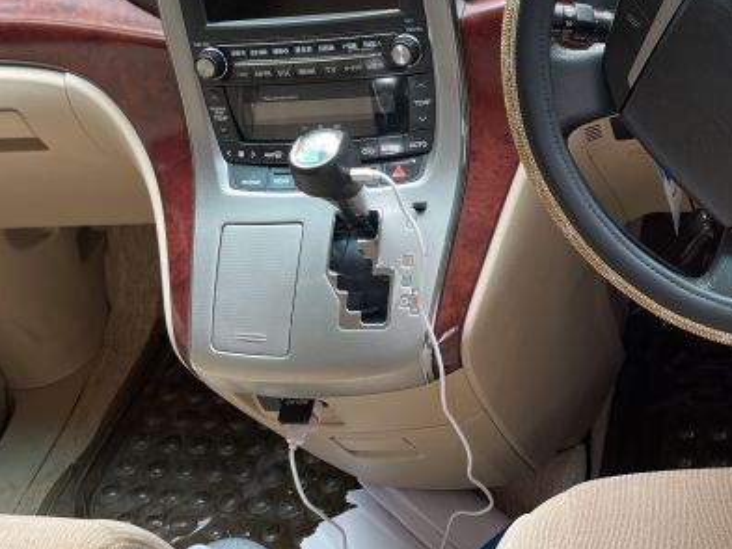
the gear shift lever near <330, 174> width across:
0.05 m
real distance the charging cable near <444, 406> to the center console near <295, 62>:
0.31 m
the center console distance from lens:
1.39 m
